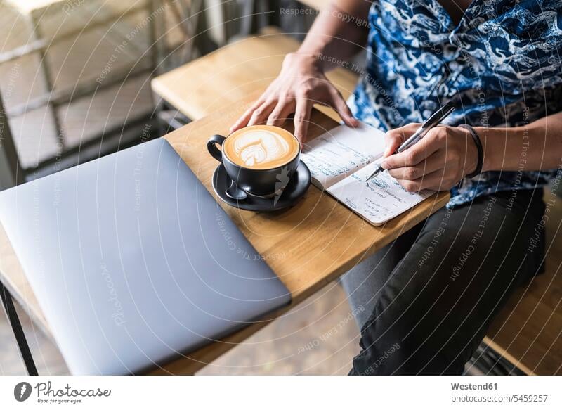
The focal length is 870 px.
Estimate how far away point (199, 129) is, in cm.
134.5
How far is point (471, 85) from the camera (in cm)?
147.1
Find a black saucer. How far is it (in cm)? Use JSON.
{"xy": [262, 202], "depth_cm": 121.8}
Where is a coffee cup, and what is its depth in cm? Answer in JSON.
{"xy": [258, 157], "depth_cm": 120.7}
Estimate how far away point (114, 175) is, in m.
1.256
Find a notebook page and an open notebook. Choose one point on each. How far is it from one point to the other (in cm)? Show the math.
Notebook page: at (375, 195), depth: about 125.4 cm
Open notebook: at (353, 169), depth: about 128.9 cm
Offset across the image: about 4.8 cm
Depth offset = 128.9 - 125.4 = 3.5 cm
Total distance = sqrt(offset across the image^2 + depth offset^2) = sqrt(4.8^2 + 3.5^2) = 5.9 cm
